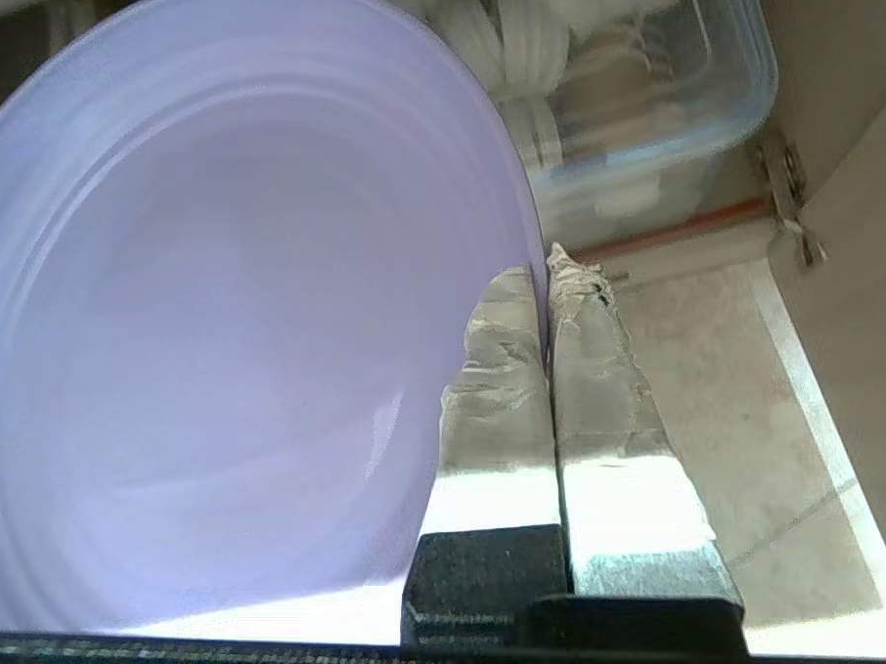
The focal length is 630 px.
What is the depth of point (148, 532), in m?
0.169
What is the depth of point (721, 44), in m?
0.384
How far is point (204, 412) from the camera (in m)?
0.174
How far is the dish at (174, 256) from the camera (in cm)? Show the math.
Actual size ≈ 16.2 cm
Opposite edges: (132, 6), (235, 607)
Size in the image = sqrt((235 - 132)^2 + (607 - 6)^2) = 610 px
Distance = focal length * actual size / size in the image = 630 * 16.2 / 610 = 16.7 cm
